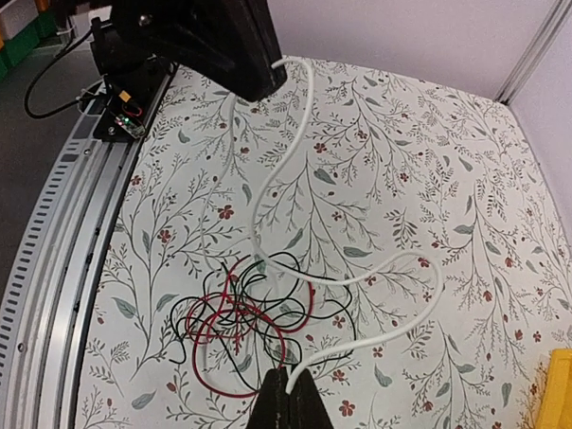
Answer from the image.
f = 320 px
Distance between point (202, 420) and the metal rail at (37, 303) please
Answer in a sentence.
Answer: A string stretched from point (202, 420) to the metal rail at (37, 303) would measure 228 mm.
How far from the camera would you say point (191, 305) is? Answer in a sentence.
Answer: From the lens, point (191, 305) is about 316 mm away.
Can you estimate how far point (386, 63) is from point (366, 216)? Answer in a sentence.
Answer: The direct distance between point (366, 216) and point (386, 63) works out to 414 mm.
Where along the depth axis is the metal rail at (37, 303), counting from the camera? Answer in a sentence.
Answer: The image puts the metal rail at (37, 303) at a depth of 286 mm.
Would you say point (121, 87) lies more than 200 mm from where the camera is?
Answer: yep
distance camera point (297, 159)
Answer in a sentence.
Answer: The depth of point (297, 159) is 428 mm.
